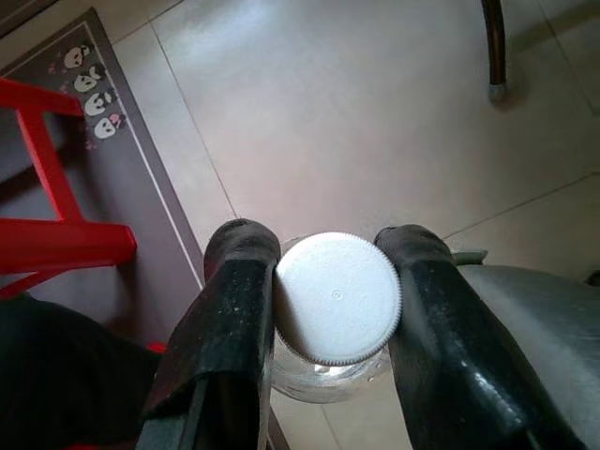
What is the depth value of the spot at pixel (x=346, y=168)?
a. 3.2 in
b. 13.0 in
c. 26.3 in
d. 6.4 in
c

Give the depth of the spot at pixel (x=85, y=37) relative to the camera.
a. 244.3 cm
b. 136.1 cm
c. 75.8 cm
c

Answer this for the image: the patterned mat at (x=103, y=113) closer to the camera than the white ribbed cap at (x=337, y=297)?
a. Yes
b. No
b

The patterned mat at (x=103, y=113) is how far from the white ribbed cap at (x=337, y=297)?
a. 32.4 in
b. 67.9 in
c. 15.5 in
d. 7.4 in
a

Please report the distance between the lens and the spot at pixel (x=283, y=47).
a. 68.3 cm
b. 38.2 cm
a

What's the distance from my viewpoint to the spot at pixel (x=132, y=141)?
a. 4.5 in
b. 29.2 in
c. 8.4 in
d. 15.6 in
b

